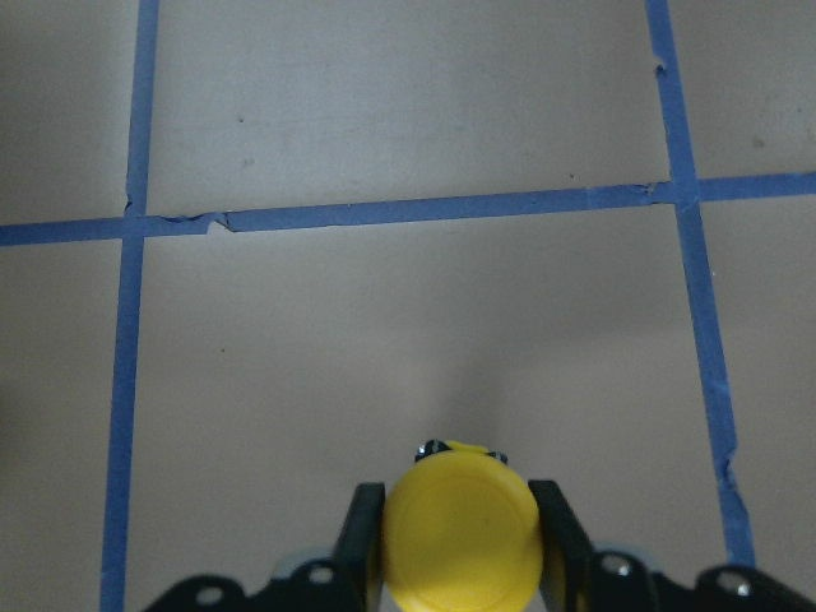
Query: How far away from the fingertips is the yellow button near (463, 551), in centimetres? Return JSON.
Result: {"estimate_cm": 2.0}
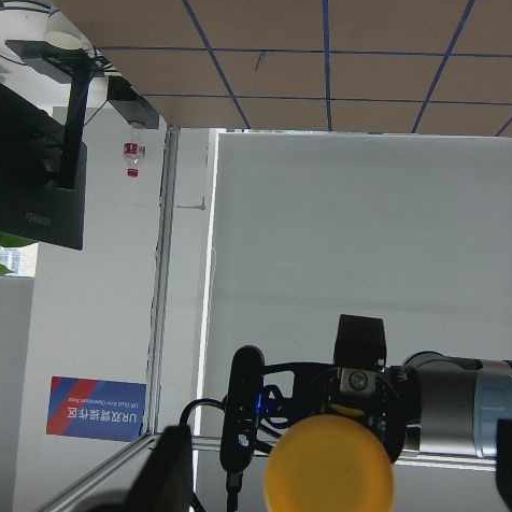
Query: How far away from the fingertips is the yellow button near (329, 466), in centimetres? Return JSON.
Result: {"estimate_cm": 2.5}
